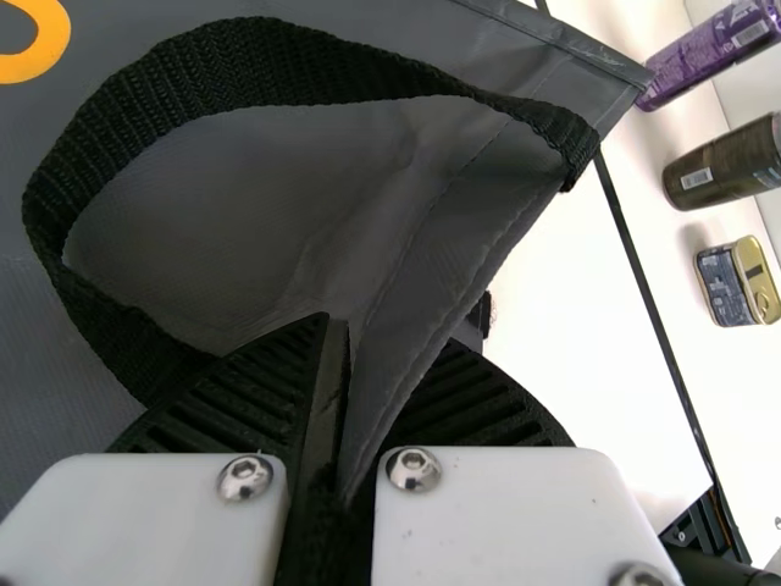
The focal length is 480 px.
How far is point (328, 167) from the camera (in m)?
0.236
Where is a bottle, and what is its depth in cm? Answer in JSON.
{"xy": [747, 27], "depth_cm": 45.5}
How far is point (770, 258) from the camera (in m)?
0.649
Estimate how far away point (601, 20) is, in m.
0.556
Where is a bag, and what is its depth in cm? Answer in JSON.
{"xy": [212, 219], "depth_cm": 21.9}
